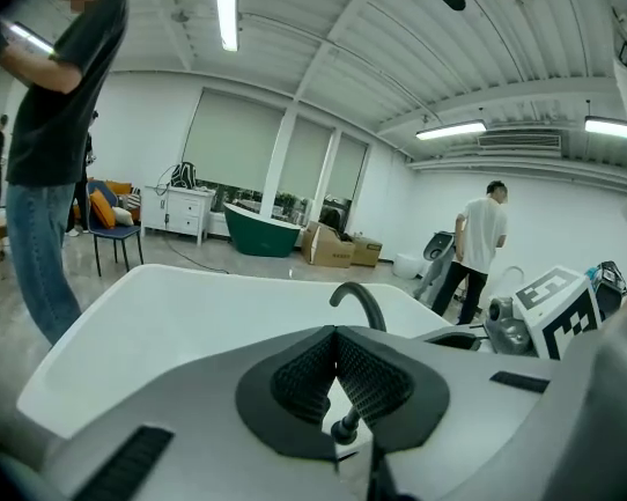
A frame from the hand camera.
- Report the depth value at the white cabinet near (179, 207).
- ~2.06 m
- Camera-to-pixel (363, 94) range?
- ~1.98 m
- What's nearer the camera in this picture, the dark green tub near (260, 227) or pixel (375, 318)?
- pixel (375, 318)
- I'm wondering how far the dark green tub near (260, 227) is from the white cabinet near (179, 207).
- ~1.18 m
